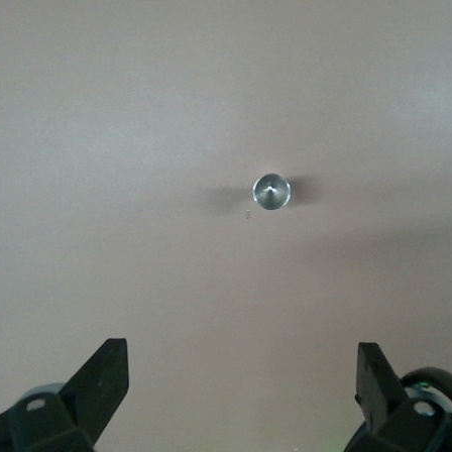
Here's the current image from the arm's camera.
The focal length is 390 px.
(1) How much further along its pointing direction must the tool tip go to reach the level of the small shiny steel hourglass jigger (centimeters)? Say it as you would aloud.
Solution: Thirty-six centimetres.
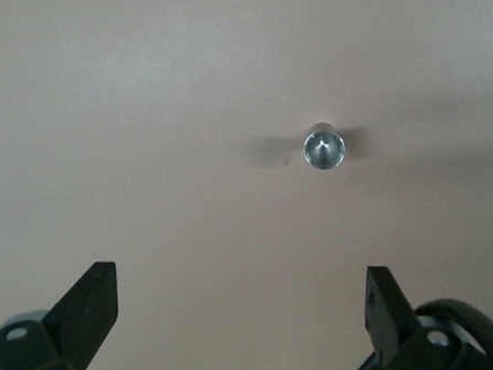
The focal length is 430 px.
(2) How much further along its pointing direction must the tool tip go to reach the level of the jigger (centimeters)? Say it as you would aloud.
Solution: Thirty-five centimetres.
